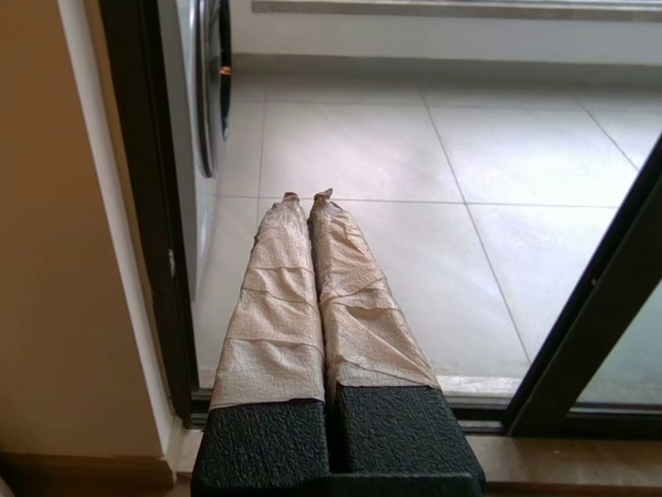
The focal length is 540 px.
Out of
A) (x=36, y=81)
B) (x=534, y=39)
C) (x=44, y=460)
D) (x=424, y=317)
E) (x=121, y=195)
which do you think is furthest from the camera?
(x=534, y=39)

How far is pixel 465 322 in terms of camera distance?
4.773ft

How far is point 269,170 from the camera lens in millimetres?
1905

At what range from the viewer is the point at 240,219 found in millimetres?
1702

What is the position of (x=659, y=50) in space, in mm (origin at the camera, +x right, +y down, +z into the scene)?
(1395, -849, 2509)

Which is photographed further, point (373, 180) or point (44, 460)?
point (373, 180)

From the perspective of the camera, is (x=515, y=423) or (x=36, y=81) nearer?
(x=36, y=81)

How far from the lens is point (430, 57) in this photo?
8.173ft

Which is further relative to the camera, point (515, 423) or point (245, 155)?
point (245, 155)

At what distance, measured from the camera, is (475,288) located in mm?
1545

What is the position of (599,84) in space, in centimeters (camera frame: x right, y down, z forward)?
(112.5, -69.7, 244.6)

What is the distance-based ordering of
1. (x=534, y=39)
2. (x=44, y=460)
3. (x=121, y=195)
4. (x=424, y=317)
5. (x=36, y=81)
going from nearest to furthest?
(x=36, y=81) → (x=121, y=195) → (x=44, y=460) → (x=424, y=317) → (x=534, y=39)

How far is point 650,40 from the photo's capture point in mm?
2474

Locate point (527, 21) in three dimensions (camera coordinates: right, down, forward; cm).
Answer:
(81.7, -95.6, 238.7)

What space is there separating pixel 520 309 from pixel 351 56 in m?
1.480

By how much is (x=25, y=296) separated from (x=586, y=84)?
2.415 meters

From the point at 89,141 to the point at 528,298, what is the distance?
50.58 inches

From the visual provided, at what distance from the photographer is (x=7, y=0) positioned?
436 mm

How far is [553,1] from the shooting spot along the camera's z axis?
2.402 metres

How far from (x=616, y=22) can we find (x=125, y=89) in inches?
95.47

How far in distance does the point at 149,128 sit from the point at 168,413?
1.944ft

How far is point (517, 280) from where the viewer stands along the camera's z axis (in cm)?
157.6

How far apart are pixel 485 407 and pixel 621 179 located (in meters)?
1.185
